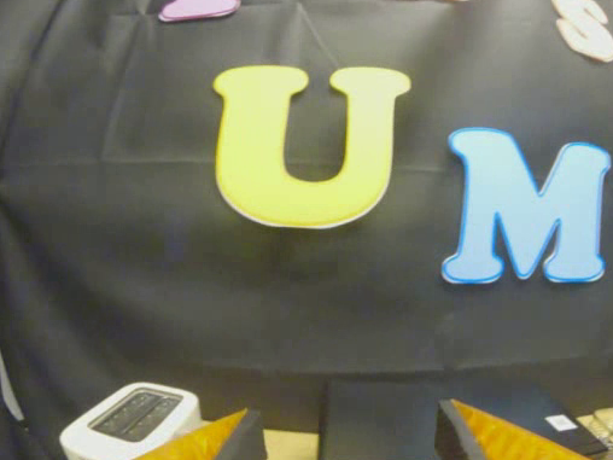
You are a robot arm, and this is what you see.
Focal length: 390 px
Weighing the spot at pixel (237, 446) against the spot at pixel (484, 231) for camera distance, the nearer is the spot at pixel (237, 446).
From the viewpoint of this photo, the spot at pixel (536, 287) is 25.1 inches away.
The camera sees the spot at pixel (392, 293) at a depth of 26.1 inches.
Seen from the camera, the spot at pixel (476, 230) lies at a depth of 25.5 inches.
